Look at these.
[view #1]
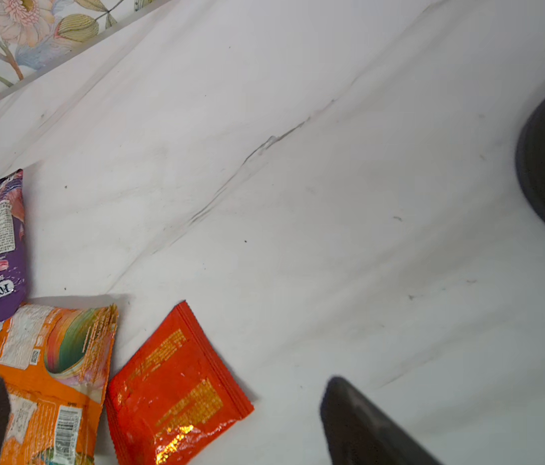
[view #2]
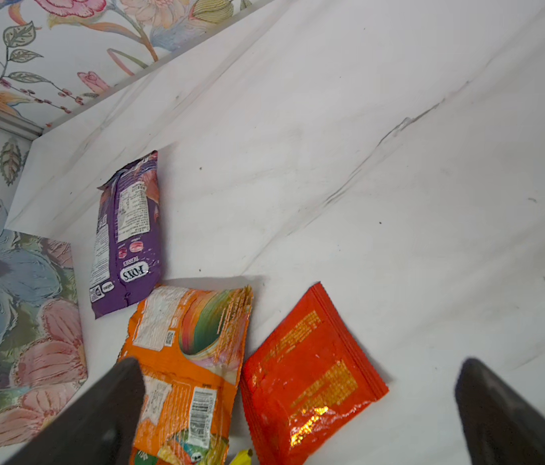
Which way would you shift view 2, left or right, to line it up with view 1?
left
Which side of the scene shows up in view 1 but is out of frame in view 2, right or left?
right
